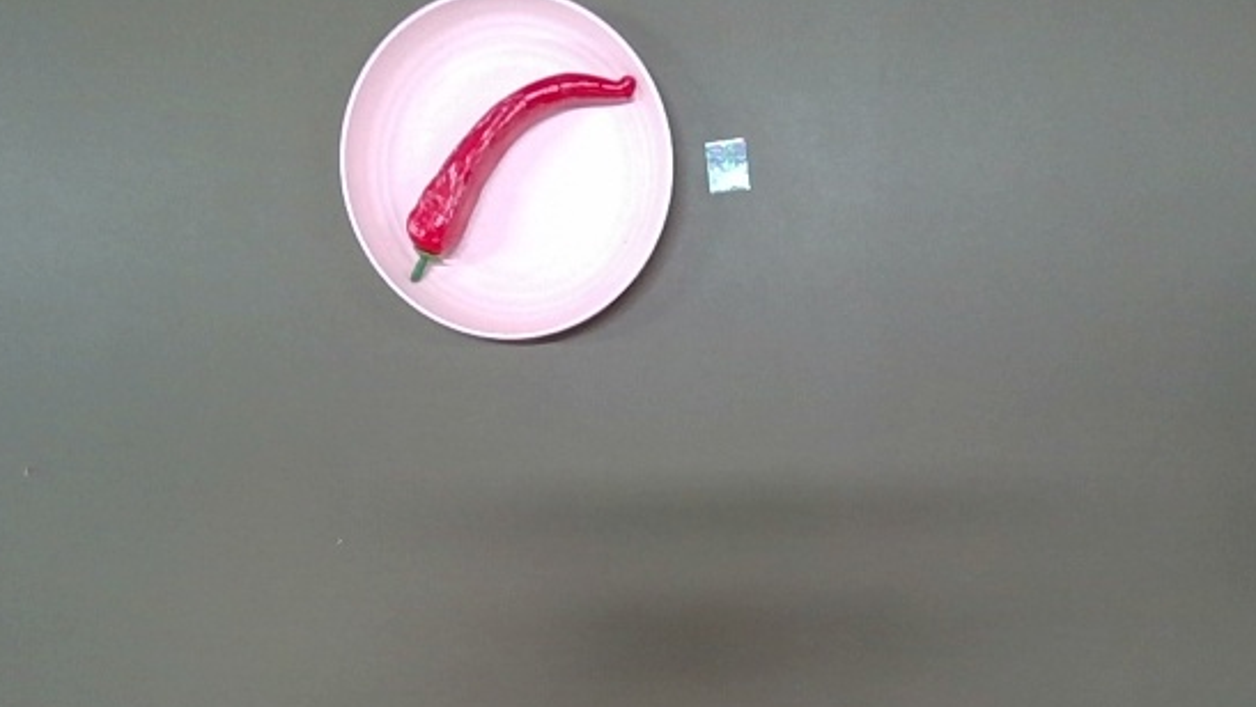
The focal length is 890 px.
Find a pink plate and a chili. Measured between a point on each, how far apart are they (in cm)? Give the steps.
Pink plate: pixel (568, 221), depth ≈ 53.9 cm
Chili: pixel (435, 226), depth ≈ 52.4 cm
Gap in the image plane ≈ 7.7 cm
Depth gap = 53.9 - 52.4 = 1.5 cm
Total distance = sqrt(gap in the image plane^2 + depth gap^2) = sqrt(7.7^2 + 1.5^2) = 7.8 cm
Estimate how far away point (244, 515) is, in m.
0.593
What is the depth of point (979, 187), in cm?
51.7
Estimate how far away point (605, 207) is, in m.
0.535
